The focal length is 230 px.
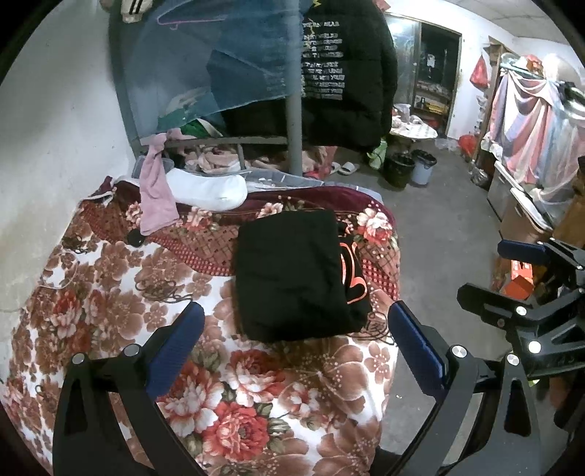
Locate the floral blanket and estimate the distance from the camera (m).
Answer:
[110,293], 0.527 m

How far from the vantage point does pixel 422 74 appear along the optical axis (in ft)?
8.75

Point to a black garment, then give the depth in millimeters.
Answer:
[293, 275], 457 millimeters

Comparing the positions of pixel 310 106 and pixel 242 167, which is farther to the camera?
pixel 242 167

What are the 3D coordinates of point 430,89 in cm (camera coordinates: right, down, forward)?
(239.9, -271.7, 279.2)

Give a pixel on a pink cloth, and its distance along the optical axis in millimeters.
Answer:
(157, 194), 767 millimeters

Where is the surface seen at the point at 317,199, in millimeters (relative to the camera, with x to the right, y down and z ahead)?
(64, -128, 673)

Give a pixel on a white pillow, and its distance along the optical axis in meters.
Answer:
(208,190), 0.737 meters

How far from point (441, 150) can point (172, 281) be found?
3.55 m

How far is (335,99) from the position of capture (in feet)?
1.99

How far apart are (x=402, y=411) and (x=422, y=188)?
188.3 centimetres

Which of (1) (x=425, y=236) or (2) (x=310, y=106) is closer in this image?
(2) (x=310, y=106)

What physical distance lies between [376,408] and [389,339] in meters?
0.16

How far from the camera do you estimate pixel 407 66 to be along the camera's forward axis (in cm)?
205.3

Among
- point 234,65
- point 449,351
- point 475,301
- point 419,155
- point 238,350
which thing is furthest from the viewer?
point 419,155

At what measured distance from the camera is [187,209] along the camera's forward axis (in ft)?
2.48

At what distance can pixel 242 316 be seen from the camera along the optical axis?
0.43 m

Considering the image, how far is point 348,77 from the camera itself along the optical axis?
534 mm

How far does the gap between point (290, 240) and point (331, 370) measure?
300mm

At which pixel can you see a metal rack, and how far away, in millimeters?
[293, 110], 622 millimeters

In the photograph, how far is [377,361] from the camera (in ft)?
1.34

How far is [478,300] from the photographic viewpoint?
0.318 feet
